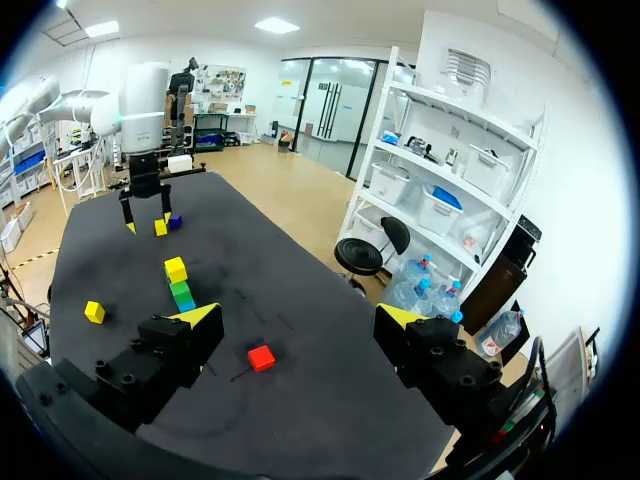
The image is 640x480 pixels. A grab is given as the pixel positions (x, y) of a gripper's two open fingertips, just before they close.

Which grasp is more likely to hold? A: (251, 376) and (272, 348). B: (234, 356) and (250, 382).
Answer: A

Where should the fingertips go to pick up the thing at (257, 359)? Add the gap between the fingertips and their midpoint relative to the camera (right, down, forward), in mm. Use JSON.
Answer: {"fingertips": [[245, 366], [276, 355]], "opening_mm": 54, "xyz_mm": [-72, 202, 284]}

